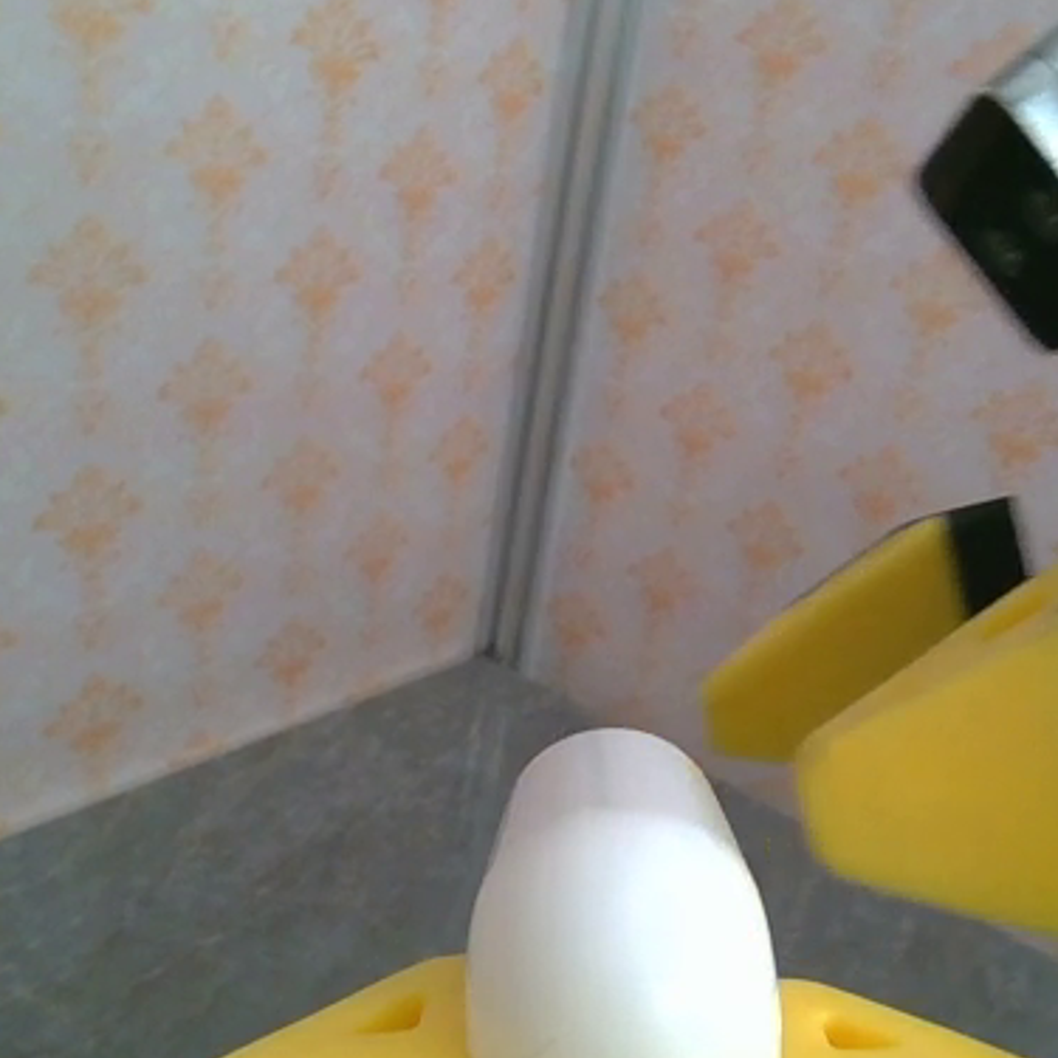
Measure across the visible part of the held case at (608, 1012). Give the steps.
True size ≈ 2.1 cm
Opposite edges: (466, 1012), (780, 1012)
Apparent size = 780 − 466 = 314 px
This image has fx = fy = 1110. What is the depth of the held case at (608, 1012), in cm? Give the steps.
Depth = focal length × true size / apparent size = 1110 × 2.1 / 314 = 7.4 cm
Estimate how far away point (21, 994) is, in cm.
49.2
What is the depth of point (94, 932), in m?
0.534
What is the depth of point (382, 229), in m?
0.670
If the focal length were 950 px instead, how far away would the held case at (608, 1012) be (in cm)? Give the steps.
Depth = focal length × true size / apparent size = 950 × 2.1 / 314 = 6.4 cm
